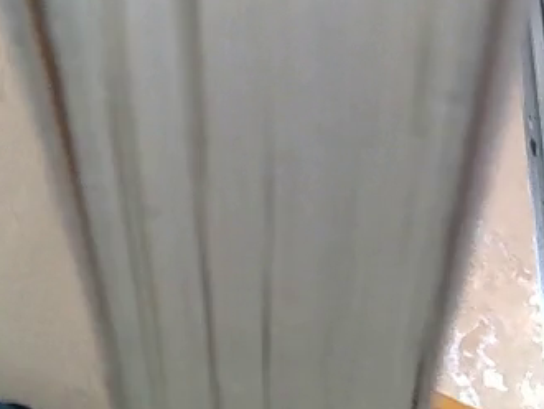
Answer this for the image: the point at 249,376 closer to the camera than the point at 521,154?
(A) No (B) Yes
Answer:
(B) Yes
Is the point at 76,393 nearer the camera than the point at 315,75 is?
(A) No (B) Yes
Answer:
(A) No
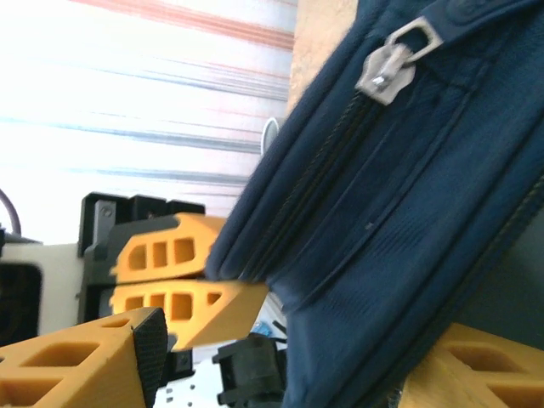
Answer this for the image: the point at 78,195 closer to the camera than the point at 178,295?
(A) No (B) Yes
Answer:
(A) No
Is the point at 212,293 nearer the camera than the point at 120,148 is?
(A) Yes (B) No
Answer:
(A) Yes
